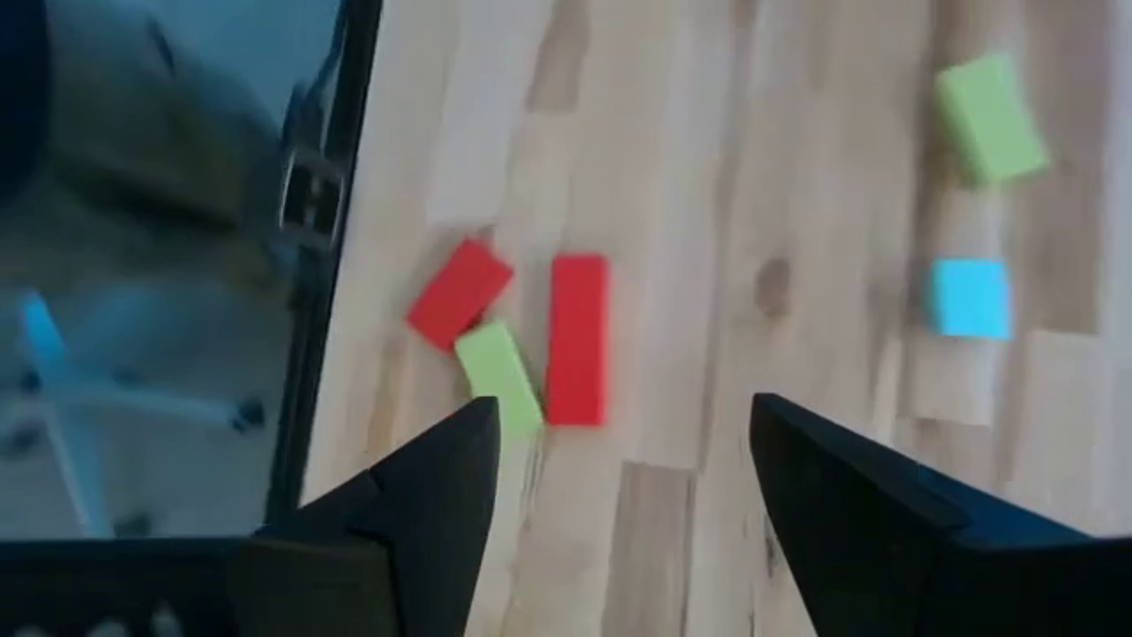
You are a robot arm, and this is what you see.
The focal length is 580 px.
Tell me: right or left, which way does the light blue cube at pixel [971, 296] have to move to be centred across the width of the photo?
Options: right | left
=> left
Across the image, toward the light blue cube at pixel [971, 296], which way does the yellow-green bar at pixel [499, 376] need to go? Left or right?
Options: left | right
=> right
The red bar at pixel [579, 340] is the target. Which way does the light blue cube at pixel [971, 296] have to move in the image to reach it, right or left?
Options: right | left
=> left
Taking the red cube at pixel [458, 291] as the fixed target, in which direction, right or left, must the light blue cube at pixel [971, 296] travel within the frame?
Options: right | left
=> left
